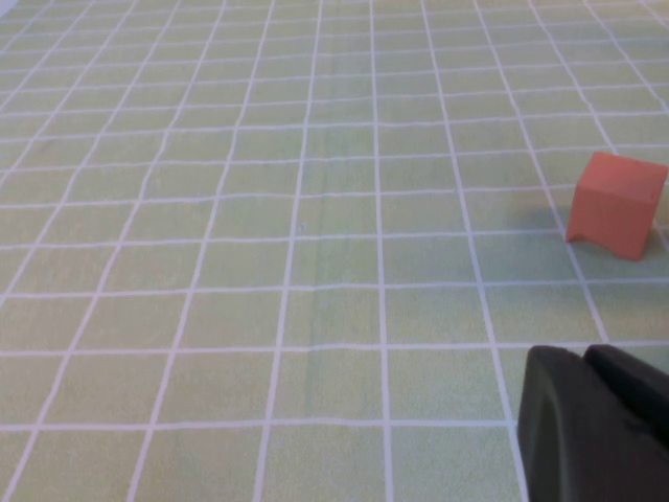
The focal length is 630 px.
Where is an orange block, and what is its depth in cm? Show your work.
Location: (617, 204)
Opposite edges: (601, 246), (628, 158)
Span in the image = √((628 − 601)² + (246 − 158)²) = 92 px
Real span ≈ 4.7 cm
Depth = focal length × real span ÷ span in the image = 630 × 4.7 ÷ 92 = 32.2 cm
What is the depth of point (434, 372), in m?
0.281
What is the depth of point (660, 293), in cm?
30.5
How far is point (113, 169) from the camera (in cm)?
43.1
